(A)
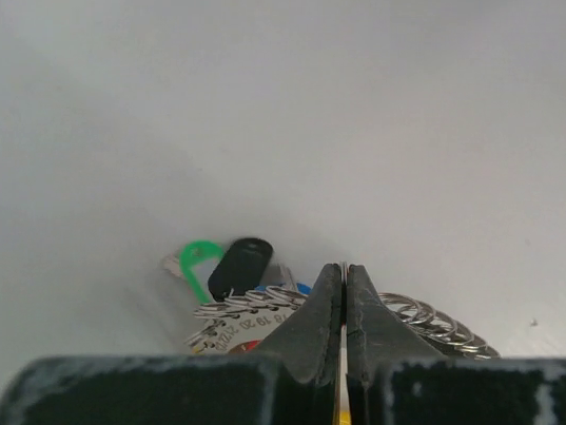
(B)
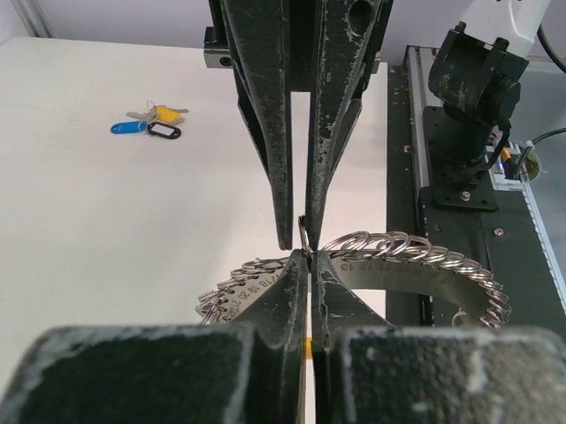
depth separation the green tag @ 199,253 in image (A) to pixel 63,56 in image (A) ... 3.6 cm
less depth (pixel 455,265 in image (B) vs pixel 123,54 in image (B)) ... pixel 455,265 in image (B)
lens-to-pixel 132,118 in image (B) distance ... 55.9 cm
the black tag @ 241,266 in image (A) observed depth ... 22.8 cm
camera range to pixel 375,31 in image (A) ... 28.9 cm
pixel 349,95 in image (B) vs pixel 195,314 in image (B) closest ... pixel 349,95 in image (B)
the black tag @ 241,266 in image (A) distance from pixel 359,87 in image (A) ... 13.1 cm
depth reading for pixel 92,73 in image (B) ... 65.6 cm
